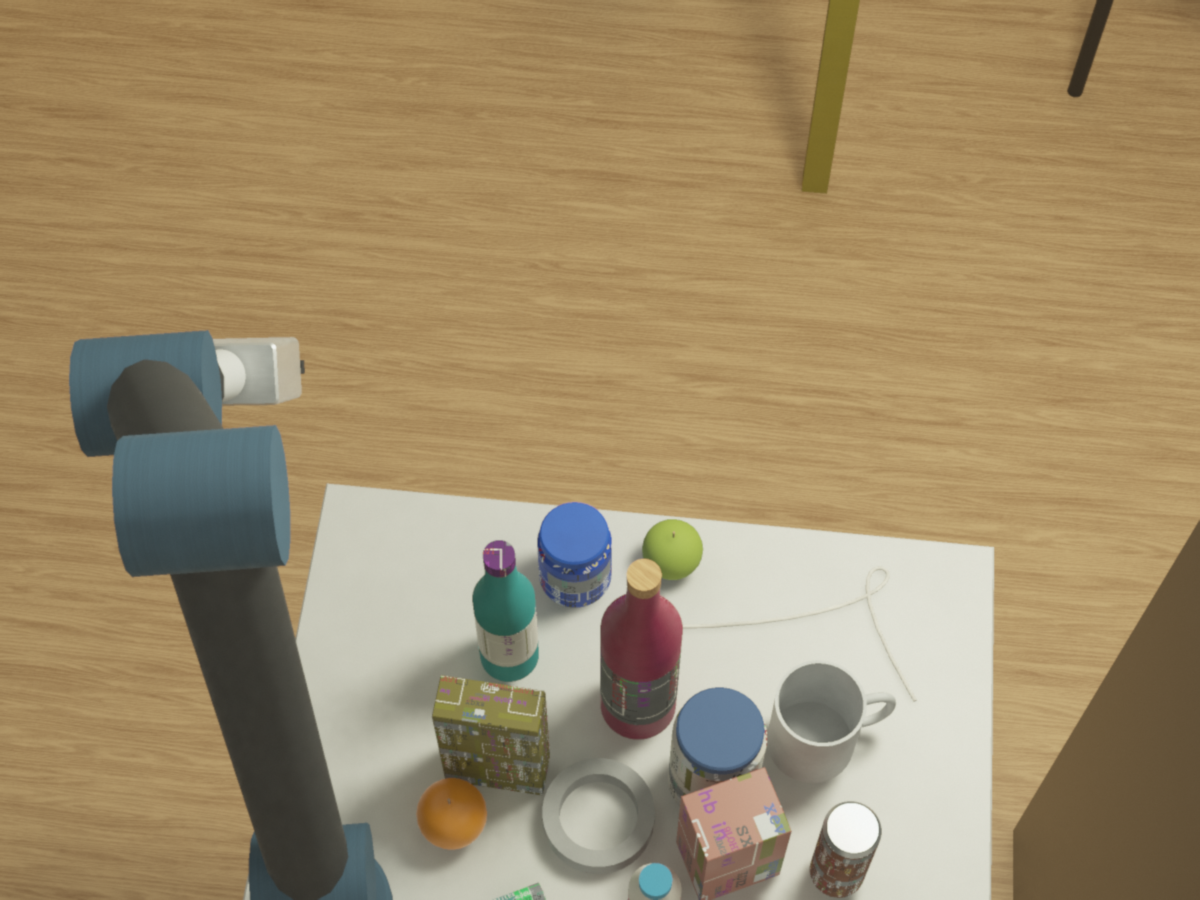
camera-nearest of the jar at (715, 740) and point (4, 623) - The jar at (715, 740)
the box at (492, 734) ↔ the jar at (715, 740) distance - 0.2 m
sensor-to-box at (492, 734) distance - 1.7 m
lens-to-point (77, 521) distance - 3.0 m
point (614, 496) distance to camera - 3.1 m
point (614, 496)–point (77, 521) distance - 0.9 m
